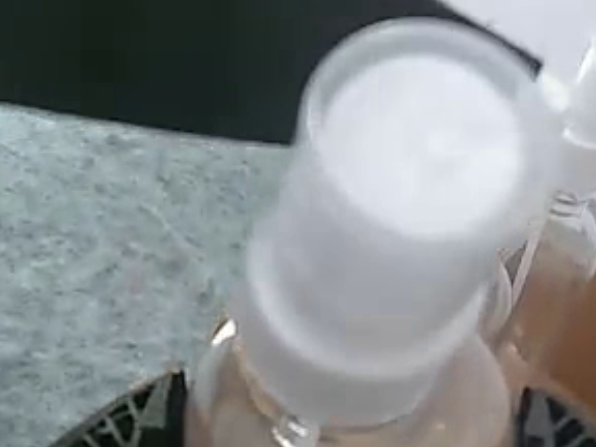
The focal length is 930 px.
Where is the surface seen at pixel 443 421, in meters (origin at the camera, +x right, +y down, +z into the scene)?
(0.018, 0.024, 0.114)

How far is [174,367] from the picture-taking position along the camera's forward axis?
0.31 meters

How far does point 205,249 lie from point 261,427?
260mm

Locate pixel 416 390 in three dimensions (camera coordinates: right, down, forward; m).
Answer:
(0.014, 0.020, 0.111)

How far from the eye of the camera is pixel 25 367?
295 millimetres

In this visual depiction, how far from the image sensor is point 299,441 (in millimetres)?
113

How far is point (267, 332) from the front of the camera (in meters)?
0.11

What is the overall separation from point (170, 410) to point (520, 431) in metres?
0.05

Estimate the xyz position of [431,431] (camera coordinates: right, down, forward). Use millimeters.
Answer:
(16, 25, 113)

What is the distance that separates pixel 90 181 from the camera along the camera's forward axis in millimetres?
389

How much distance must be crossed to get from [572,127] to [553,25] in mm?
311

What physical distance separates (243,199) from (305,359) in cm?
30.9

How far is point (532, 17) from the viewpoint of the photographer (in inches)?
21.43

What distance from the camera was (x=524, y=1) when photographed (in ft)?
1.79

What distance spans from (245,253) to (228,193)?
41 mm

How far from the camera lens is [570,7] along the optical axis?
52.6 centimetres

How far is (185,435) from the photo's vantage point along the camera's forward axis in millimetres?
128

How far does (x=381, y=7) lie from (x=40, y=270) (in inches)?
9.25
